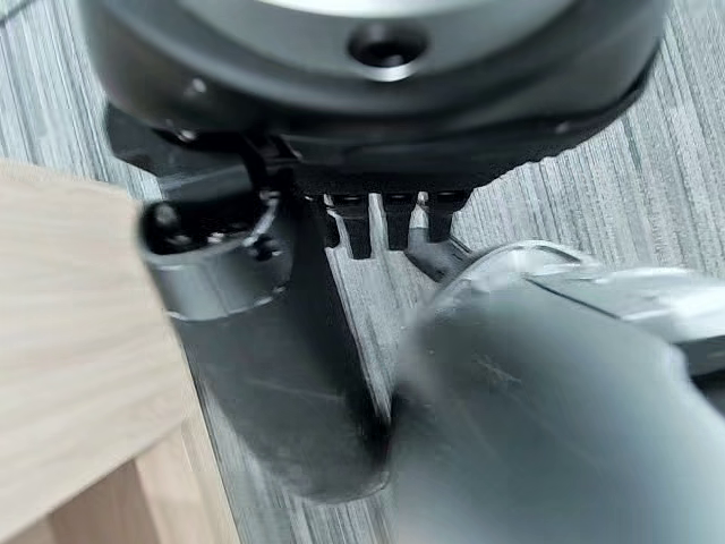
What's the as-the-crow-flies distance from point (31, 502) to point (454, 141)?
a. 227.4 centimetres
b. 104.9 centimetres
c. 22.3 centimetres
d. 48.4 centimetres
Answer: d
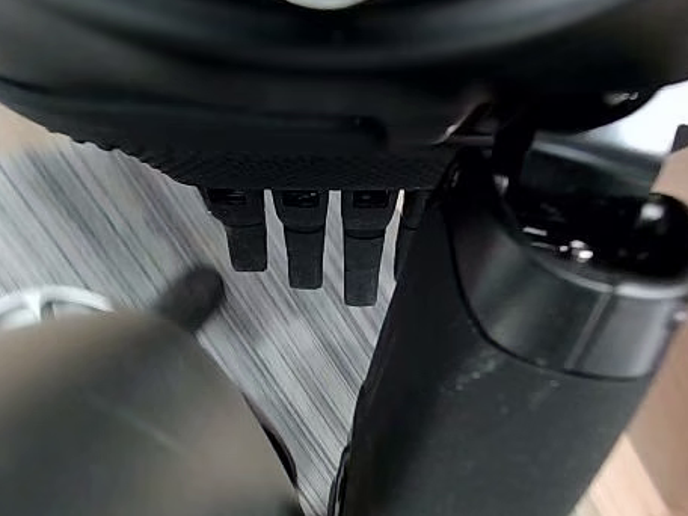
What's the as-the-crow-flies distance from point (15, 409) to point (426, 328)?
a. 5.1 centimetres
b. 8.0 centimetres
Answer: b
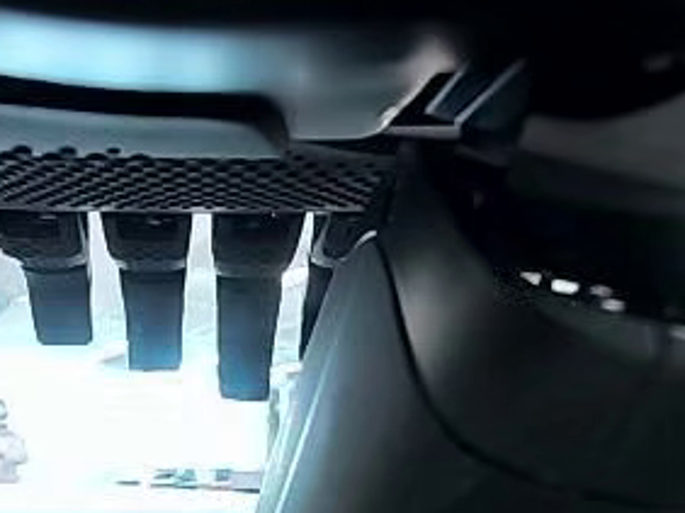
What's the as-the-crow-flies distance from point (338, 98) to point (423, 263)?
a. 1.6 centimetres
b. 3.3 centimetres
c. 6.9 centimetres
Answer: a
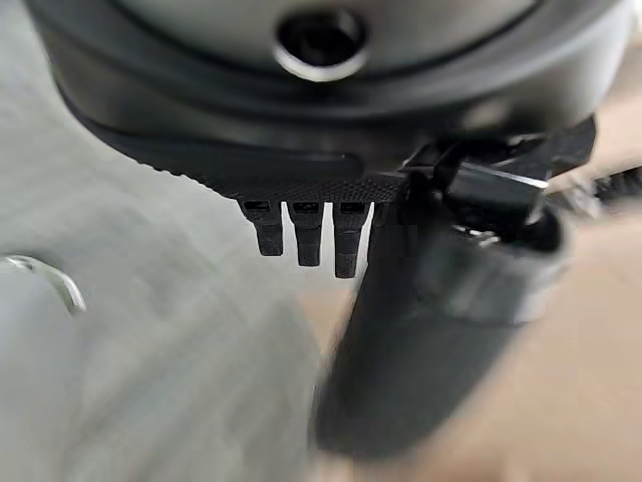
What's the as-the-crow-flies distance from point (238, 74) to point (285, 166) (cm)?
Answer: 1.7 centimetres
